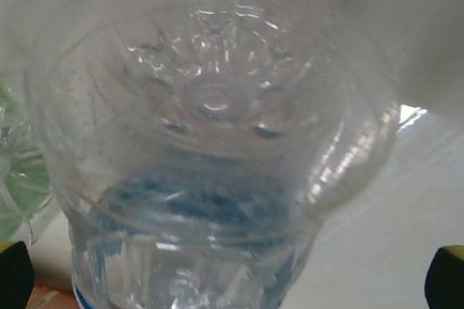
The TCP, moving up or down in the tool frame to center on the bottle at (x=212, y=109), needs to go 1.4 centimetres up.
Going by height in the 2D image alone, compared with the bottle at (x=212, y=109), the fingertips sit lower.
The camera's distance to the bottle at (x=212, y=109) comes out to 13.3 centimetres.
